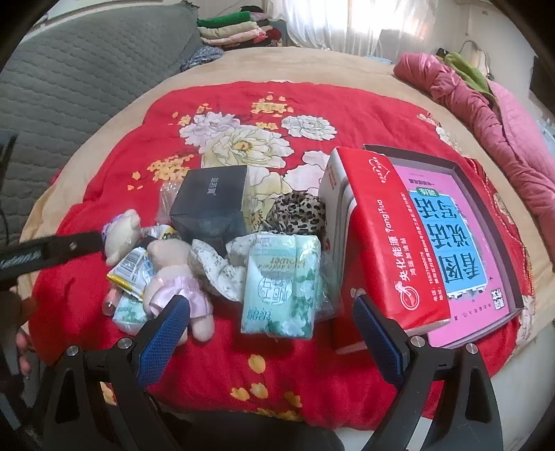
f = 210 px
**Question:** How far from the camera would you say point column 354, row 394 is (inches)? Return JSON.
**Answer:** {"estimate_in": 5.8}

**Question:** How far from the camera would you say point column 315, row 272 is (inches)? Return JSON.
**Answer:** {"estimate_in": 5.9}

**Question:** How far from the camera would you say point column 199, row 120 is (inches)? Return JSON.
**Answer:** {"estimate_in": 16.8}

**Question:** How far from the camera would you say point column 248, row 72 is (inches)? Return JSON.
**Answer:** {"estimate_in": 26.1}

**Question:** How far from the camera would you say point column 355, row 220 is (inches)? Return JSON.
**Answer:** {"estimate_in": 5.9}

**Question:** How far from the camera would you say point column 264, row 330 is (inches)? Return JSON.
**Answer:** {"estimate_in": 5.4}

